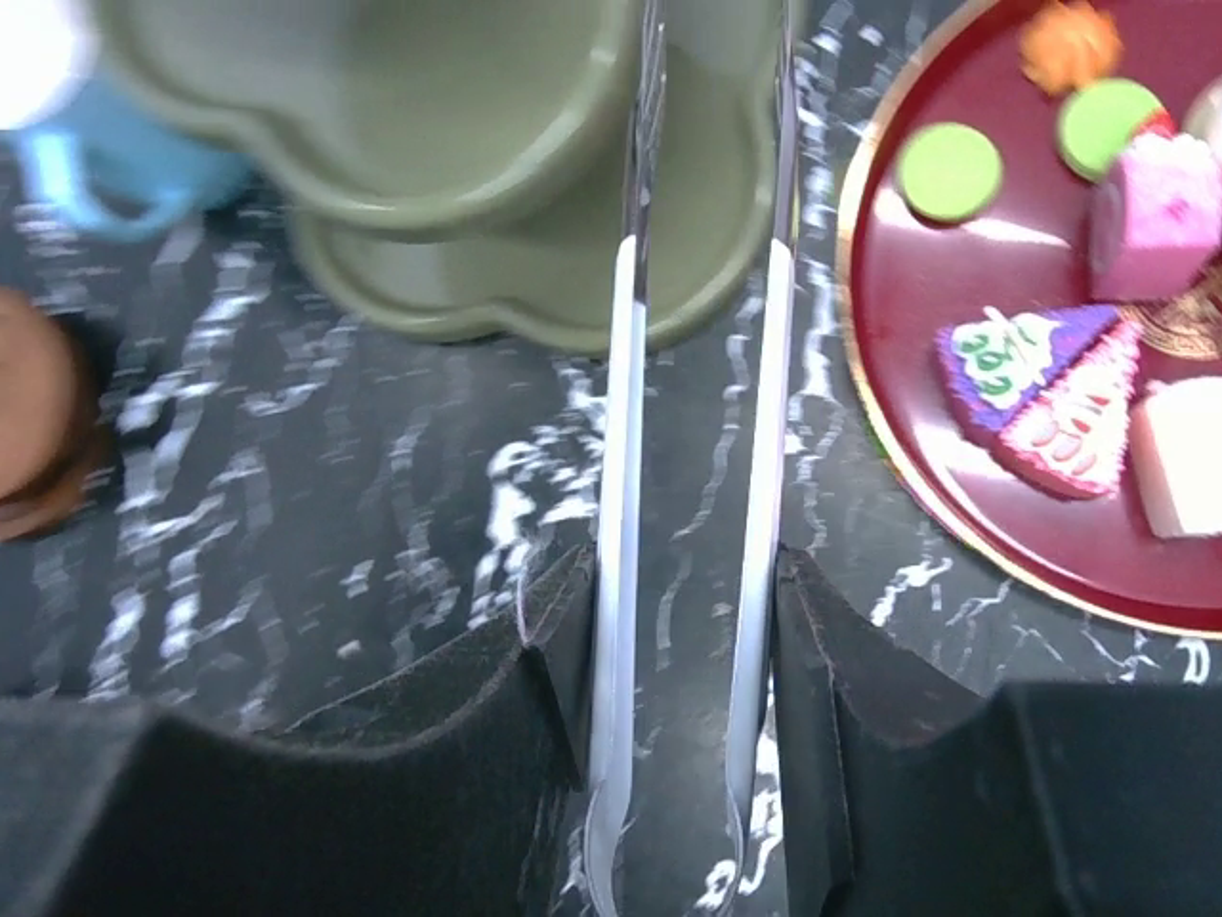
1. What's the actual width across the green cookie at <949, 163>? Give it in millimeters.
From the image, the width of the green cookie at <949, 163> is estimated at 46 millimeters.
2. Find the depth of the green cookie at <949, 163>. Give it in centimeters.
In this image, the depth of the green cookie at <949, 163> is roughly 37.0 centimeters.
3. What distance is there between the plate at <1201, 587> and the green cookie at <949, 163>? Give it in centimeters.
Taking depth into account, the plate at <1201, 587> and the green cookie at <949, 163> are 21.2 centimeters apart.
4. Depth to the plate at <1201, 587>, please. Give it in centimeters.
The distance between the lens and the plate at <1201, 587> is 34.0 centimeters.
